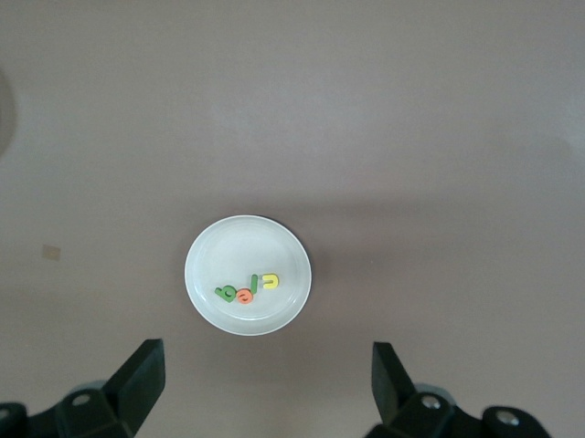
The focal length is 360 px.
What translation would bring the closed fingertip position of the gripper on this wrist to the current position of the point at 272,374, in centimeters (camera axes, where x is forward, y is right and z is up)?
(44.5, -2.7, -20.7)

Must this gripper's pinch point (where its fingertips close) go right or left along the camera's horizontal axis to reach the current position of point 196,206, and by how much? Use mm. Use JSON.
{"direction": "left", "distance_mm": 146}

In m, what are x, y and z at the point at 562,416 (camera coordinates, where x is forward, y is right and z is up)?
(0.606, 0.461, -0.339)

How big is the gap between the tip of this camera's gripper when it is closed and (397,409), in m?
0.07

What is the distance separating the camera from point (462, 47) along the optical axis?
51.1cm

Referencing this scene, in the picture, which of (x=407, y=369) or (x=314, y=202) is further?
(x=407, y=369)

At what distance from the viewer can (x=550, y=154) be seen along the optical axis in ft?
1.75

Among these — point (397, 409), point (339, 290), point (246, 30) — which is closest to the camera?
point (397, 409)

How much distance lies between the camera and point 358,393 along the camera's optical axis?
24.02 inches

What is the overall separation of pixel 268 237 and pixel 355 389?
0.31 m

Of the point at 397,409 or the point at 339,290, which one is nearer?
the point at 397,409

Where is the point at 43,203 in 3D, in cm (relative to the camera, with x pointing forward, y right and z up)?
(56.6, -40.6, 2.8)

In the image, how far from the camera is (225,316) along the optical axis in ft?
1.91

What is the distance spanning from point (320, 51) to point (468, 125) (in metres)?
0.25

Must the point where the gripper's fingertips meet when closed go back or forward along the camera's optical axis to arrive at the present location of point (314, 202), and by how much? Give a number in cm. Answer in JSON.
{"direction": "forward", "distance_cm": 39.2}

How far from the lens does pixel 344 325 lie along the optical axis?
0.59m

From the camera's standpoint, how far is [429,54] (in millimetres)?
514

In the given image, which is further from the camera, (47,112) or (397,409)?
(47,112)

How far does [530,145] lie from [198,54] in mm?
519

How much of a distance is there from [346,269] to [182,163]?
1.017ft

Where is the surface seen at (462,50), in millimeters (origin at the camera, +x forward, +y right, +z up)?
(512, 244, 249)

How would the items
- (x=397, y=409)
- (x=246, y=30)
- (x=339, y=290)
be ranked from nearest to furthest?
(x=397, y=409) < (x=246, y=30) < (x=339, y=290)

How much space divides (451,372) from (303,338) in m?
0.26

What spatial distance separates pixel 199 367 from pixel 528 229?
0.59 meters

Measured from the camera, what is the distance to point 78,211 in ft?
1.86

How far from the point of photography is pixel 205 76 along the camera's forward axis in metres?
0.53

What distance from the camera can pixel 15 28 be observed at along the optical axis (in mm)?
522
